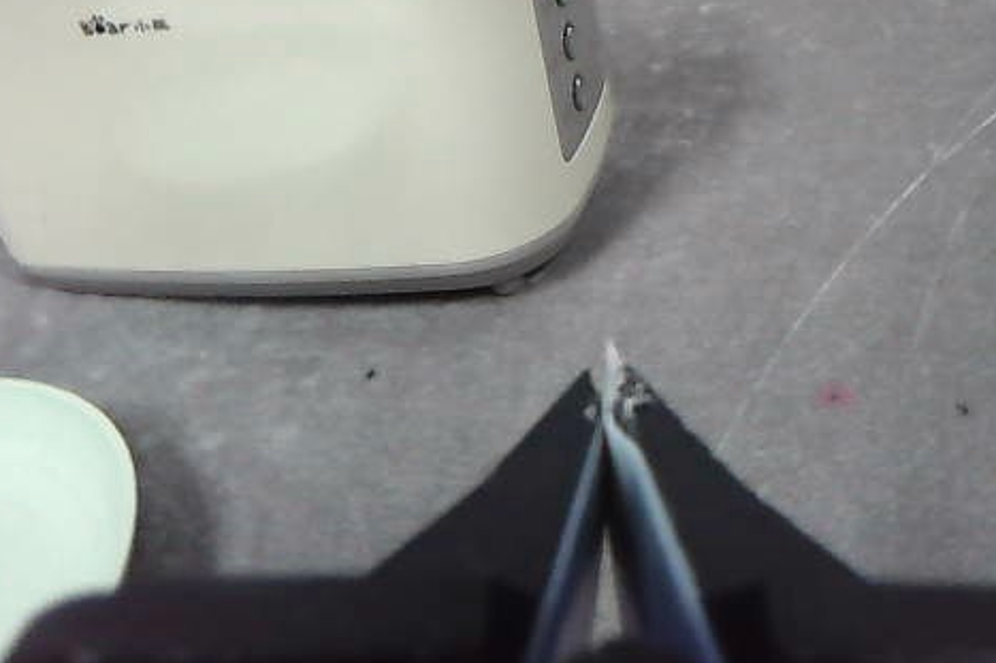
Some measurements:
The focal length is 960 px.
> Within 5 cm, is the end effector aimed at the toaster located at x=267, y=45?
No
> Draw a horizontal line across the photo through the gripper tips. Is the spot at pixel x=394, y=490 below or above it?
Below
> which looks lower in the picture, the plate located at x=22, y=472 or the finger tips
The plate located at x=22, y=472
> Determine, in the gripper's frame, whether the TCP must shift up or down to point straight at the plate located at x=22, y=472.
Down
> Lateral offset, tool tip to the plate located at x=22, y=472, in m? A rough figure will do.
Left by 0.19 m
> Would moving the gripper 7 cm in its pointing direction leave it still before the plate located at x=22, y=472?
Yes
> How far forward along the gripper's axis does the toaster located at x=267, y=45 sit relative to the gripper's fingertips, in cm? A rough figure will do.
Approx. 19 cm
